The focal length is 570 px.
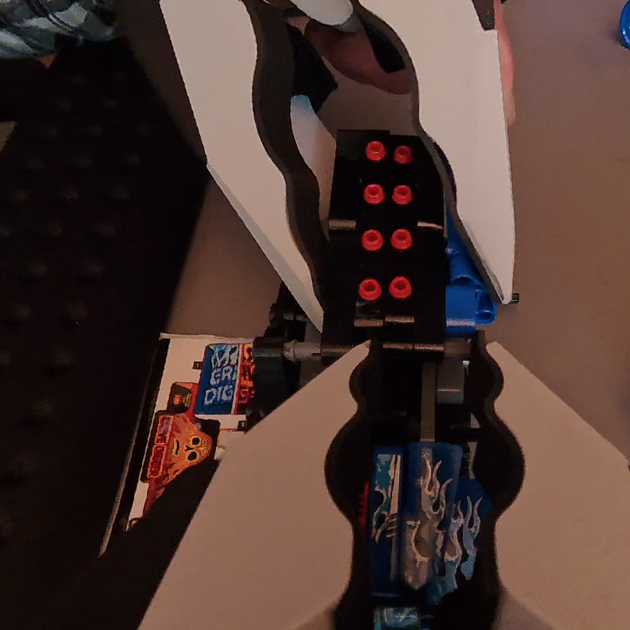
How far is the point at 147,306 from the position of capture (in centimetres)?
26.2

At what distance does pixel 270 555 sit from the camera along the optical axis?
0.075 m

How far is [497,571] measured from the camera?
67mm

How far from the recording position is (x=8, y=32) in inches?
13.95

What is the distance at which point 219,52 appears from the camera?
0.549 ft

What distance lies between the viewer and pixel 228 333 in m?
0.261

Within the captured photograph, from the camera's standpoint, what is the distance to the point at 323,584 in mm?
70

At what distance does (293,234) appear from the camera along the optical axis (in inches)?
6.48
